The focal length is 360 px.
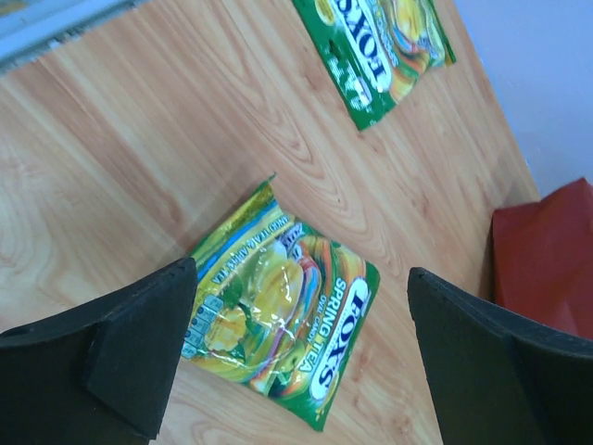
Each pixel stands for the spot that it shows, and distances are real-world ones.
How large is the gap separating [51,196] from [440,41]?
38.8 centimetres

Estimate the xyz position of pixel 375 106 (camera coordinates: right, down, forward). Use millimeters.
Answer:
(67, -109, 330)

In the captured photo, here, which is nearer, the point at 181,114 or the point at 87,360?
the point at 87,360

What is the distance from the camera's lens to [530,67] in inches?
18.03

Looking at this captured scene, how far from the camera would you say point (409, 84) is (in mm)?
352

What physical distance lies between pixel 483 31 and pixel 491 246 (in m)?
0.277

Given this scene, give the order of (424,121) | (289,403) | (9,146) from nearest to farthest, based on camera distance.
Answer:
(9,146) → (289,403) → (424,121)

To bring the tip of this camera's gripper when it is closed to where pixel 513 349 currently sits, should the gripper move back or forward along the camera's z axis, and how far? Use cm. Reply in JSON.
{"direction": "back", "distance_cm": 7.5}

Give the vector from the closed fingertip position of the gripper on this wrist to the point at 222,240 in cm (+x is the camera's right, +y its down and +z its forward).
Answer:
(-5.0, -0.9, 8.2)

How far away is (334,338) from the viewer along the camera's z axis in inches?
10.60

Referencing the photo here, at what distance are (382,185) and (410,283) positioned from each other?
22.2 centimetres

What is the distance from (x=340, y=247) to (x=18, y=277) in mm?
205

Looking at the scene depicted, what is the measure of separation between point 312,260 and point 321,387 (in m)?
0.094

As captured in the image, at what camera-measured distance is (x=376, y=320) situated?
1.115ft

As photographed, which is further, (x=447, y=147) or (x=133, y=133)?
(x=447, y=147)

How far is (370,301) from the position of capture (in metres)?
0.312

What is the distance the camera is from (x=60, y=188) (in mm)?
201

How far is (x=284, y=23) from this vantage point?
0.299 meters

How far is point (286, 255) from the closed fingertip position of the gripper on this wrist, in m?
0.098

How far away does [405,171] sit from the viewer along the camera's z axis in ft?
1.240

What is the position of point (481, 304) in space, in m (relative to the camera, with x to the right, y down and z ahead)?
(0.050, 0.022, 0.100)

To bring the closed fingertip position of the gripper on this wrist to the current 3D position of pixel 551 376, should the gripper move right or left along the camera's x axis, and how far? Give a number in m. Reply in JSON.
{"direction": "right", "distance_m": 0.044}

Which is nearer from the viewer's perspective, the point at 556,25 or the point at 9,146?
the point at 9,146

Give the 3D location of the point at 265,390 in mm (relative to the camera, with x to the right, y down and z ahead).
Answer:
(-24, 109, 238)

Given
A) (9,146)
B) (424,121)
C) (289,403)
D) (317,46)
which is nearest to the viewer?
(9,146)

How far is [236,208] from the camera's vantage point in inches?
10.37

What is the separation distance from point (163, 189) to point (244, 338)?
108 mm
